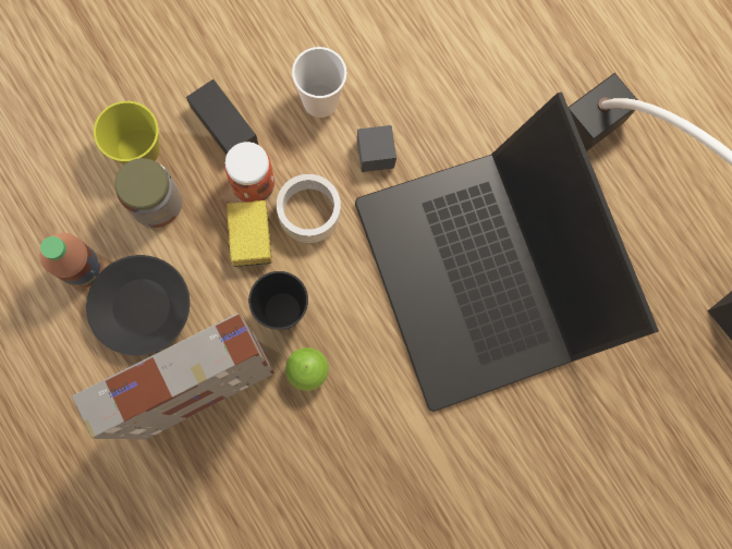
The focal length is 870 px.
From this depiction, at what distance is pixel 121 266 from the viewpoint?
1.30 metres

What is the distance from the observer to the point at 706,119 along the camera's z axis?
4.577 feet

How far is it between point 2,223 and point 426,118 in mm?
661

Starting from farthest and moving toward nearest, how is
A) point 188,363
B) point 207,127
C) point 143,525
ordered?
1. point 207,127
2. point 143,525
3. point 188,363

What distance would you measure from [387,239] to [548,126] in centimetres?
29.5

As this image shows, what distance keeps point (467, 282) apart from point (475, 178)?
0.545 feet

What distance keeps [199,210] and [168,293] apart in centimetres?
13.5

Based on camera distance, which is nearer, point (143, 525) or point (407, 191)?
point (143, 525)

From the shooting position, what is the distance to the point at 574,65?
140.4cm

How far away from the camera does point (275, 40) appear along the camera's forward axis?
1392 mm

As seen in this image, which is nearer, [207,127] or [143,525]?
[143,525]

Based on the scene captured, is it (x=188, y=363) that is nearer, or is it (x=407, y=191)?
(x=188, y=363)

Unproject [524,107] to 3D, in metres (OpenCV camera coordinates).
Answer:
(0.254, -0.268, 1.387)

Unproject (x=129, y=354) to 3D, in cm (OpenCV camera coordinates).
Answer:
(-34.0, 11.5, 126.8)

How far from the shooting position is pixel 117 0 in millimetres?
1395

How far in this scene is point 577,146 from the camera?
1154 mm

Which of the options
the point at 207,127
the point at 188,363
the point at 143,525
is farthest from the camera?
the point at 207,127

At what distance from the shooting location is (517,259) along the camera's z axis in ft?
4.35

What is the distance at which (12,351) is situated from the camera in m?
1.29

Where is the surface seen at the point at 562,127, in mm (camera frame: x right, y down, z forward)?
(267, -199, 1173)

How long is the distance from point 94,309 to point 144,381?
0.33 metres

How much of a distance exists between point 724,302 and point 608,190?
0.25 metres

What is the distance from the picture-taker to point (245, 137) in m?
1.32
